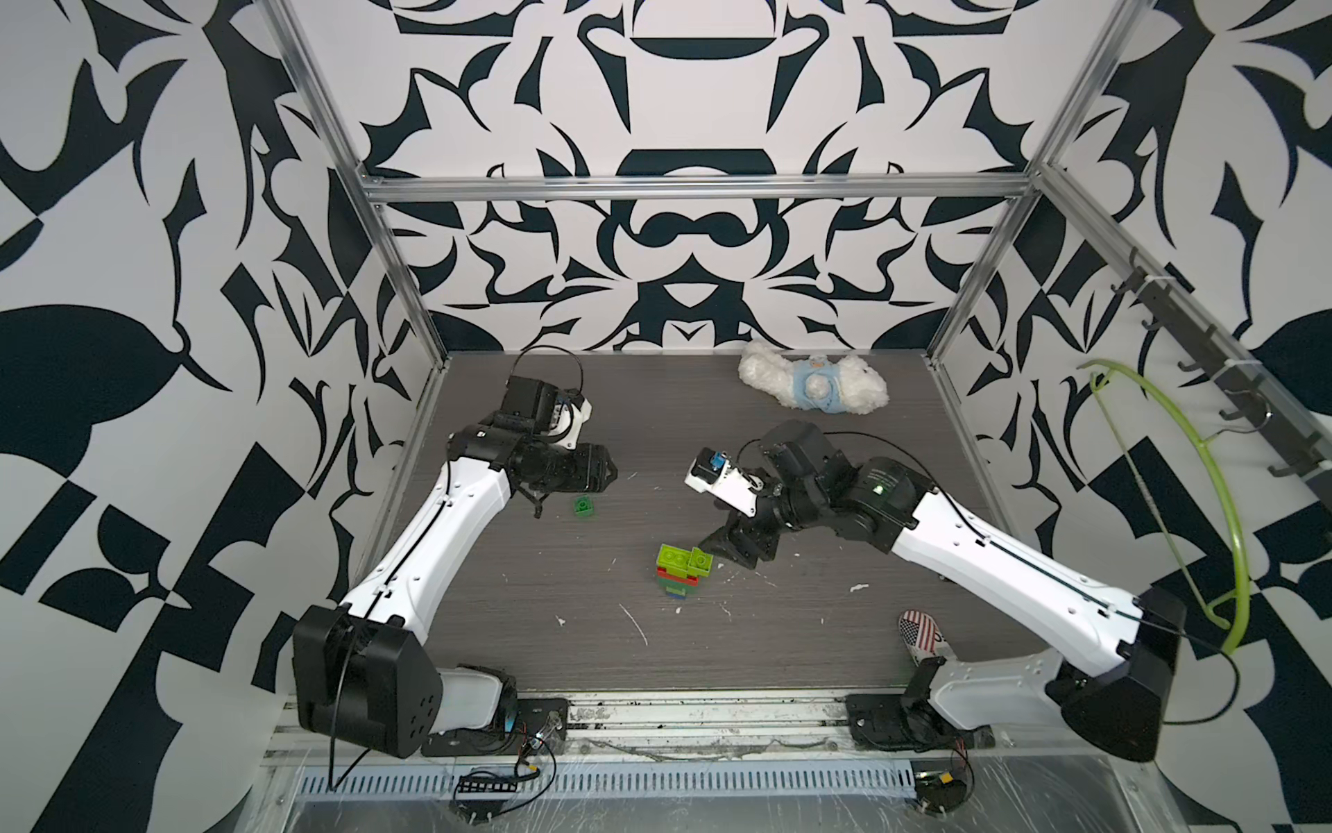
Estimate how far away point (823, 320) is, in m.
1.210
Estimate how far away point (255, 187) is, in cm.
71.9
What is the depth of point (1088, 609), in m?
0.424
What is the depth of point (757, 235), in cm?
104.9
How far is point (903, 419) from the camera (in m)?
1.127
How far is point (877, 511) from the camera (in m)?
0.492
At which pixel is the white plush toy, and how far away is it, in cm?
(816, 383), 101.4 cm
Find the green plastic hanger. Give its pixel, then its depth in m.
(1097, 380), 0.800 m
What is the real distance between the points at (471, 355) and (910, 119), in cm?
101.3
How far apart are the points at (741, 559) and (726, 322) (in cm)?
69.9
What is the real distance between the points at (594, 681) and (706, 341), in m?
0.749
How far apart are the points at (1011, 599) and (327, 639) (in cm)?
55.6
